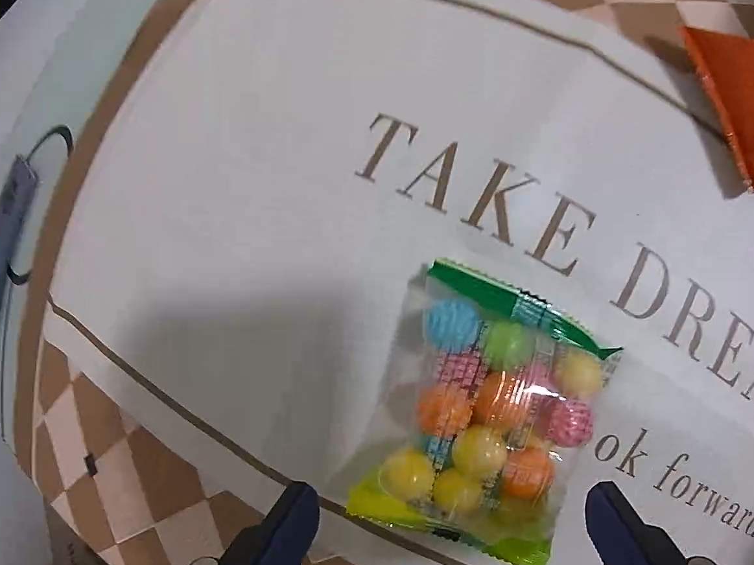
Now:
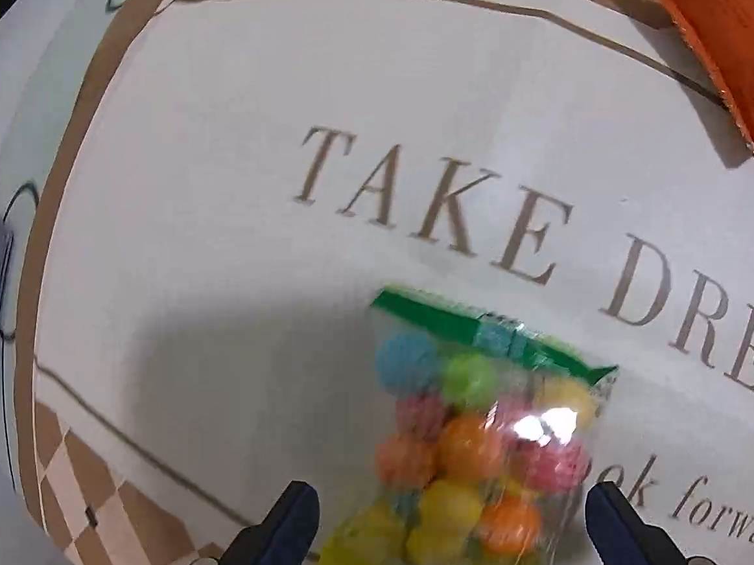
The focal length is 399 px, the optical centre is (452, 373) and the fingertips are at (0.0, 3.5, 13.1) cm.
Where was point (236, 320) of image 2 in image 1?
[287, 278]
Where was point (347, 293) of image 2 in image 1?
[400, 263]
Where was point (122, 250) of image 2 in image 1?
[170, 202]
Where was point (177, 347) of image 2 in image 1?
[217, 303]
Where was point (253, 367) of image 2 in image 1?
[297, 322]
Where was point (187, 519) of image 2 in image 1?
[200, 466]
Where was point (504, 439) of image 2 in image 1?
[533, 395]
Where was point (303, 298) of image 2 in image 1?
[357, 264]
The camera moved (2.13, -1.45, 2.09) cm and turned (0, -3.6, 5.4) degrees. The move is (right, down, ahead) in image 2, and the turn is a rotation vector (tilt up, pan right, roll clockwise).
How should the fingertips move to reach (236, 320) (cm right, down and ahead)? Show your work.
Same point in image 1: (287, 278)
Lens distortion: too large to triangulate
Estimated depth ≈ 14.2 cm
Right of the camera ≈ -8.6 cm
Down from the camera ≈ -2.1 cm
From the fingertips = (right, down, depth) − fingertips = (-8.6, -2.1, 14.2) − (0.0, 3.5, 13.1) = (-8.6, -5.6, 1.1) cm
Is that point where the fingertips would close? no
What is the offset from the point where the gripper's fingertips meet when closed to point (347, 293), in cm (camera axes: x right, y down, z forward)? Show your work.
Same point in image 1: (400, 263)
Lens distortion: small
With the camera's turn undone = (400, 263) rotated by (0, 3.6, -5.4) degrees = (415, 268)
Shift in x = 415 − 347 = 68 px
Pixels from centre = 415 − 452 = -37 px
Depth = (focal length × move right − pixels from centre × move ahead) / shift = (399 × 2.13 − (-37) × 2.09) / 68 = (849.87 − (-77.33)) / 68 = 927.2 / 68 = 13.6 cm
Right of the camera ≈ -3.7 cm
Down from the camera ≈ -2.9 cm
From the fingertips = (right, down, depth) − fingertips = (-3.7, -2.9, 13.6) − (0.0, 3.5, 13.1) = (-3.7, -6.4, 0.5) cm
Is that point where the fingertips would close? no
